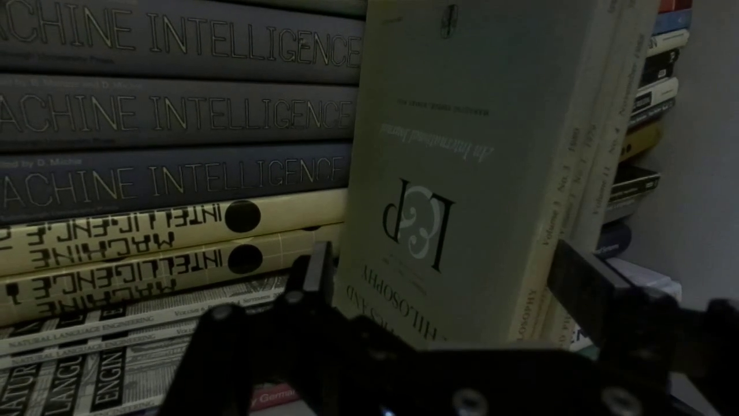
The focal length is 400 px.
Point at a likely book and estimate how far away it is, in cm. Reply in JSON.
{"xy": [81, 184], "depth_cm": 22.0}
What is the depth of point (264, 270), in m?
0.283
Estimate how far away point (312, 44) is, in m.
0.251
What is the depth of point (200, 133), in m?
0.241
